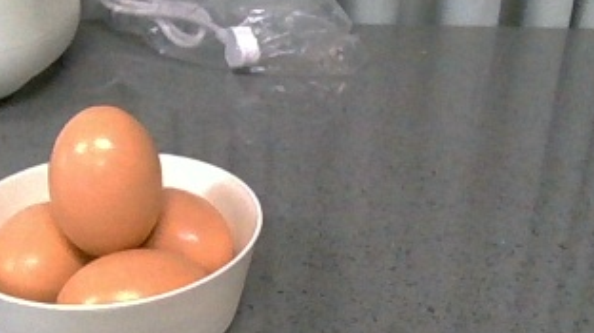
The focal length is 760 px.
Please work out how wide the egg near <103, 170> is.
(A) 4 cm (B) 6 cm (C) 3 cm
A
